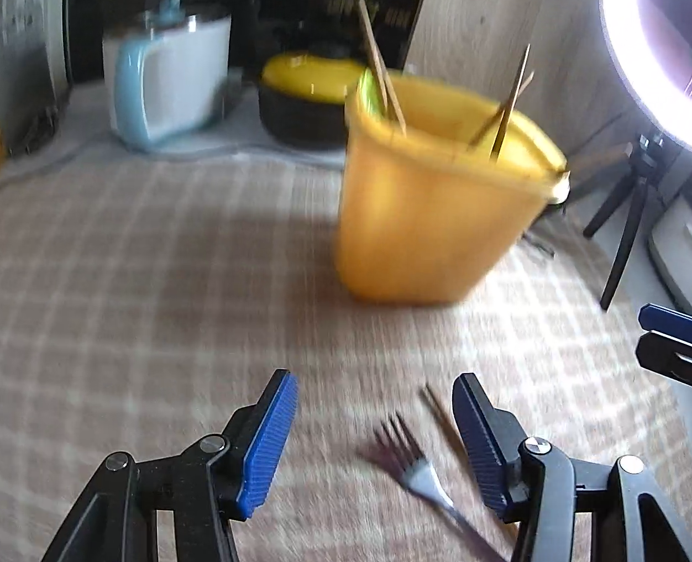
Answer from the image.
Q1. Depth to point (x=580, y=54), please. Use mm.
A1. 357 millimetres.

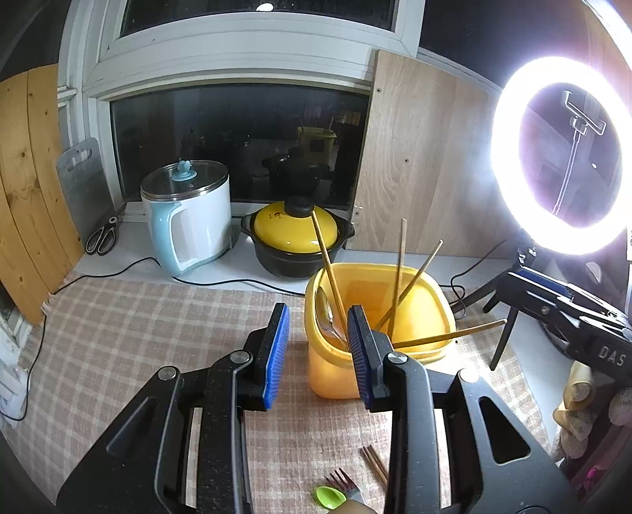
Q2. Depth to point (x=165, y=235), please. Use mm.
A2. 305 millimetres.

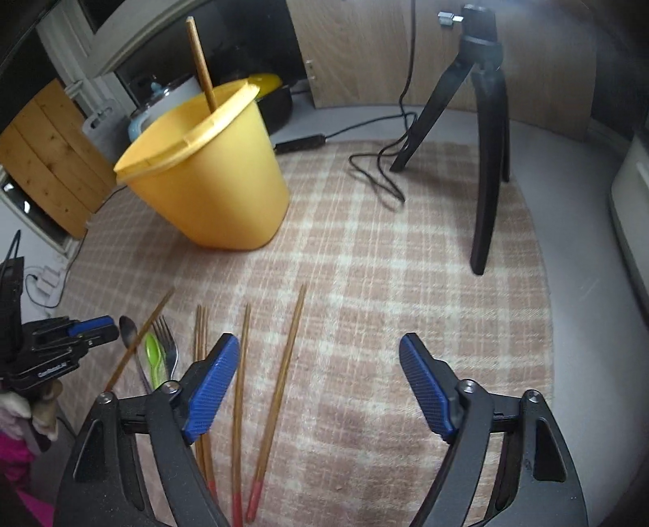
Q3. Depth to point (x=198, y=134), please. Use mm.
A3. 130 millimetres.

